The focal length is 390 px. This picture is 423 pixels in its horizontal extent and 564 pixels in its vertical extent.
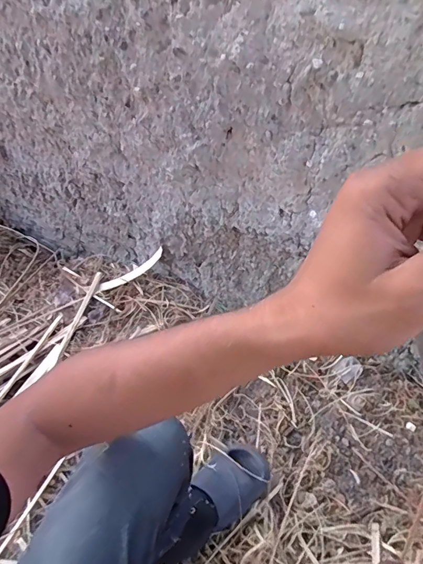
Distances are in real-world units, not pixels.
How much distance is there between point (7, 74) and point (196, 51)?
0.680 m

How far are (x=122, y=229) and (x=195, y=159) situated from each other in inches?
17.61

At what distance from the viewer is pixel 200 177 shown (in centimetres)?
100.6

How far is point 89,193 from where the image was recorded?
1288 mm

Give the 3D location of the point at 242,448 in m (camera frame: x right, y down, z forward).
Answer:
(0.070, 0.373, 0.881)

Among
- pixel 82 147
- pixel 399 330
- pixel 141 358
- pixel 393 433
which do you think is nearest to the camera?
pixel 399 330

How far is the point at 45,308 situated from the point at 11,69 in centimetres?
71.9

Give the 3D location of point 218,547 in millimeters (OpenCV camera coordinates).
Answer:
(15, 555, 824)

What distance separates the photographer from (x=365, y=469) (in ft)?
3.063

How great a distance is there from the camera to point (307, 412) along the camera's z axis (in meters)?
1.013

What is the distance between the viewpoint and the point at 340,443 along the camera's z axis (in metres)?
0.968

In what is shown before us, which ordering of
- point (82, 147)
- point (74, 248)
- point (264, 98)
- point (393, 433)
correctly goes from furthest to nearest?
point (74, 248) > point (82, 147) > point (393, 433) > point (264, 98)

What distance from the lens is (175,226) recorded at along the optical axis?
1.157 m

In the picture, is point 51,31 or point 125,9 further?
point 51,31

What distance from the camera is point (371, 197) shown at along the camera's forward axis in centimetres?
17.2

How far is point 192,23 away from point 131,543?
868 mm

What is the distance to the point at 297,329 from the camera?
0.202 m

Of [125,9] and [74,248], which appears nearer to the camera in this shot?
[125,9]

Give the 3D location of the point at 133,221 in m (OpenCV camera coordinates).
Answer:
(-0.247, -0.191, 1.243)

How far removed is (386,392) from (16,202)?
146.7 centimetres

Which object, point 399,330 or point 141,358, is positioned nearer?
point 399,330

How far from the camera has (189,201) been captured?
1074 millimetres

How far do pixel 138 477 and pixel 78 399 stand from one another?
144 mm
